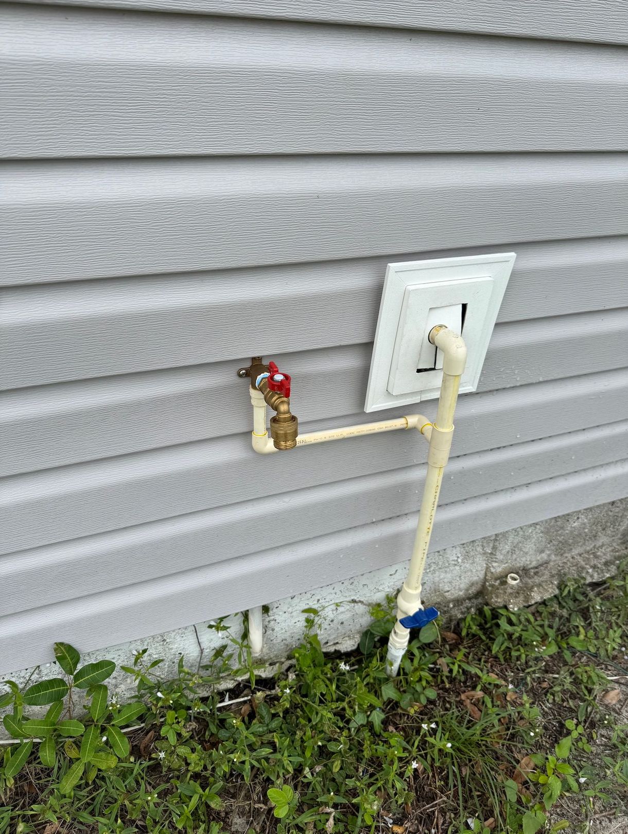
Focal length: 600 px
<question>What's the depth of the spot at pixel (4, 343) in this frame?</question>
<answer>About 0.611 metres</answer>
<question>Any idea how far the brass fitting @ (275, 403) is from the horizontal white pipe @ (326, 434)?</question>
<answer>About 0.141 metres</answer>
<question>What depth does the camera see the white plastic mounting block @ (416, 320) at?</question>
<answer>About 0.742 metres</answer>
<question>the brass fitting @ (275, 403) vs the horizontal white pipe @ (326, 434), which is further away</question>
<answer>The horizontal white pipe</answer>
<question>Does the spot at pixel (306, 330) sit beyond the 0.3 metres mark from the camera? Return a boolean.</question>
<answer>True</answer>
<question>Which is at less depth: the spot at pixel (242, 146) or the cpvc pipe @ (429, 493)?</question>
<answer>The spot at pixel (242, 146)</answer>
